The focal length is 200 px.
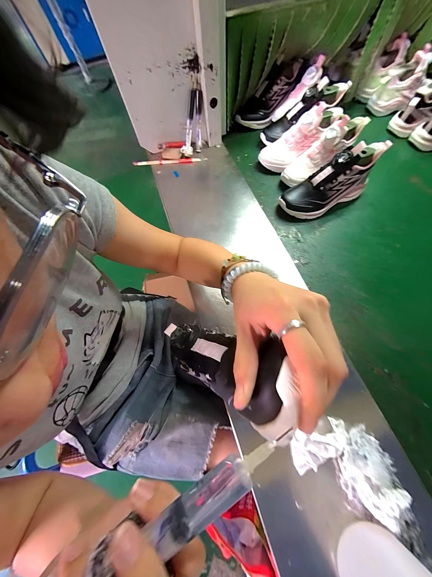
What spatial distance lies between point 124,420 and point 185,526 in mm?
348

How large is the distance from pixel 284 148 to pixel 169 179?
1.107 feet

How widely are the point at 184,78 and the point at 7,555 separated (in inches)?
33.48

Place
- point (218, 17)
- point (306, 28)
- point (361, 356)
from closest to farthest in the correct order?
point (361, 356) → point (218, 17) → point (306, 28)

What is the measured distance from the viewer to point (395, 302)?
0.417 meters

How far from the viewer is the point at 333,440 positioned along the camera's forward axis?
0.288 m

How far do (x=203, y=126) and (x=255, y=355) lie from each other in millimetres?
690

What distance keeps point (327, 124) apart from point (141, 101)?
0.493 meters

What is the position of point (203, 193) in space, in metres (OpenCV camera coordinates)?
(-0.035, -0.267, 0.556)

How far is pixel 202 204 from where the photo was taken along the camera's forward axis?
54.0cm

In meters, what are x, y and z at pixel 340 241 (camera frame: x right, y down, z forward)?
(0.309, -0.117, 0.490)

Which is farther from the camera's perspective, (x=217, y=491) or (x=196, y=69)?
(x=196, y=69)

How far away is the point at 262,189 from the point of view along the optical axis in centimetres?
57.1

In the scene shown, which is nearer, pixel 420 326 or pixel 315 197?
pixel 420 326

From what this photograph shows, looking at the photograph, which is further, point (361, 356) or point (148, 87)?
point (148, 87)

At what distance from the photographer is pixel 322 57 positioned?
0.556 m

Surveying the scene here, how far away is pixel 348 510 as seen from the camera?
0.277m

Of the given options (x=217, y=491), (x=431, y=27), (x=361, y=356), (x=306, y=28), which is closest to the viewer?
(x=217, y=491)

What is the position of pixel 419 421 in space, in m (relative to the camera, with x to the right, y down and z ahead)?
(0.349, 0.228, 0.338)

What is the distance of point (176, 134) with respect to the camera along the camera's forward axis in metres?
0.563

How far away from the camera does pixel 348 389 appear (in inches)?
13.00

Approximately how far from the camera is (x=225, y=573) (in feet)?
2.521

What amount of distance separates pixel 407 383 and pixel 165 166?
2.497 feet
